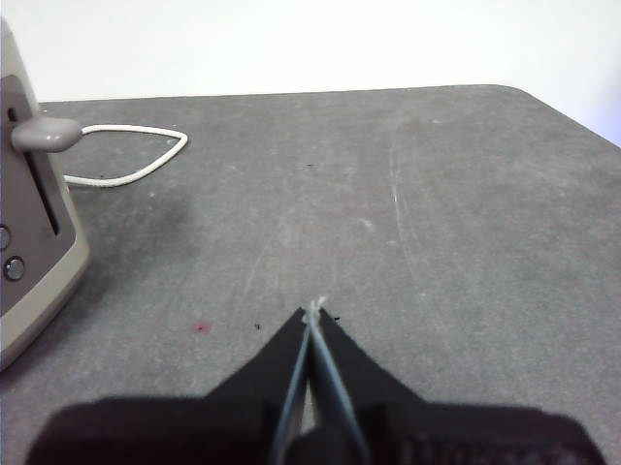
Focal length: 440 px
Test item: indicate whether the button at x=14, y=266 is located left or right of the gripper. Left.
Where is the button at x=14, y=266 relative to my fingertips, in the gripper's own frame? 16.5 cm to the left, 3.2 cm down and 10.1 cm forward.
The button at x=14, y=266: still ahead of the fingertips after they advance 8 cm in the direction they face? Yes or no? Yes.
